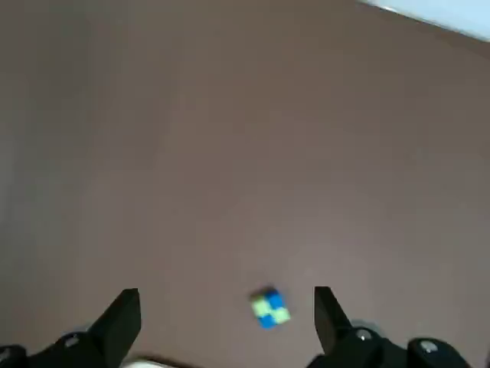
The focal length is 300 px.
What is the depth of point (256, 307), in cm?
43.5
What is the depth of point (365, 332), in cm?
9.5
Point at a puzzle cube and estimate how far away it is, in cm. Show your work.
Pixel: (271, 312)
Endpoints: (263, 293), (276, 324)
Size in pixels = sqrt((276 - 263)^2 + (324 - 293)^2) = 34 px
True size ≈ 4.7 cm
Distance from the camera = focal length * true size / size in pixels = 300 * 4.7 / 34 = 41.5 cm
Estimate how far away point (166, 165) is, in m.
0.44
